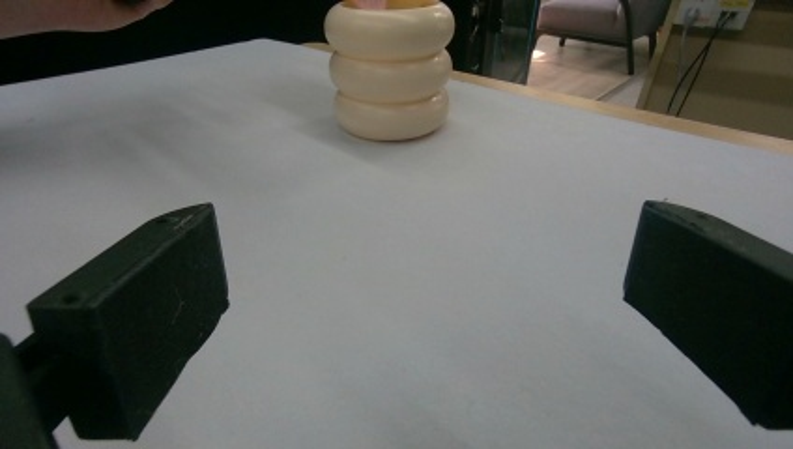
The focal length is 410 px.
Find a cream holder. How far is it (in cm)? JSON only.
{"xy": [389, 60], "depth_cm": 30.0}
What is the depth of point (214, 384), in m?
0.159
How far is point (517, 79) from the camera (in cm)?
204.9
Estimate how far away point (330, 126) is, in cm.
37.1
